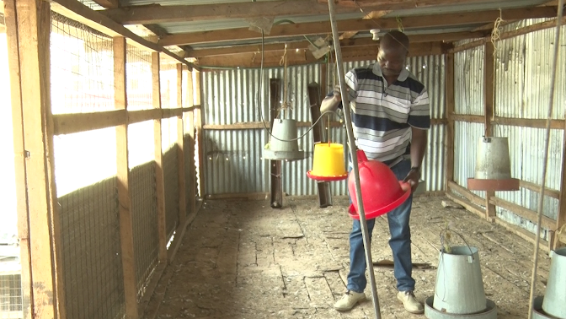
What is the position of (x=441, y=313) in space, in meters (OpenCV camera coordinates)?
(1.08, 1.05, 3.60)

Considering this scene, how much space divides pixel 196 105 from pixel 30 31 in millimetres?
6632

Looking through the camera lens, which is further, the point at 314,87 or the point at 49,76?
the point at 314,87

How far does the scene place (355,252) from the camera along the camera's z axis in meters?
3.84

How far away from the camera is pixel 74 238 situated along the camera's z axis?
297cm

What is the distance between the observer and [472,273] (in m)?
3.58

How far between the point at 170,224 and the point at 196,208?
193cm

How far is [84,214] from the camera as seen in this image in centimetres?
316

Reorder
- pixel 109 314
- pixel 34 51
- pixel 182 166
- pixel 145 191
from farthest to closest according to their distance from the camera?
pixel 182 166, pixel 145 191, pixel 109 314, pixel 34 51

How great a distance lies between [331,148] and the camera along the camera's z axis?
4.49 m

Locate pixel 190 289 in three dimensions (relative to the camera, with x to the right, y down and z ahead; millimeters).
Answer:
(-827, 1160, 4757)

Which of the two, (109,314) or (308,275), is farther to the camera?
(308,275)

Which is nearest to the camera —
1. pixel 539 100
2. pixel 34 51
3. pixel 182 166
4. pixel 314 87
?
pixel 34 51

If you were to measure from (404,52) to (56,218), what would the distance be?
236cm

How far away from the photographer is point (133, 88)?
193 inches

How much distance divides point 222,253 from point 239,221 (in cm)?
174

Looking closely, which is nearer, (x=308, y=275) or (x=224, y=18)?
(x=224, y=18)

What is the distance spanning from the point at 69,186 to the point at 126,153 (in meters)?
0.77

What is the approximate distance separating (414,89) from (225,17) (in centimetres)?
143

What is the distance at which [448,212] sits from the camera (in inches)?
307

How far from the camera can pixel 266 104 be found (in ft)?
30.2

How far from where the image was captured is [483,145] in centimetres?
502

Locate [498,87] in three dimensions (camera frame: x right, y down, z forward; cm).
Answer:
(288, -96, 702)
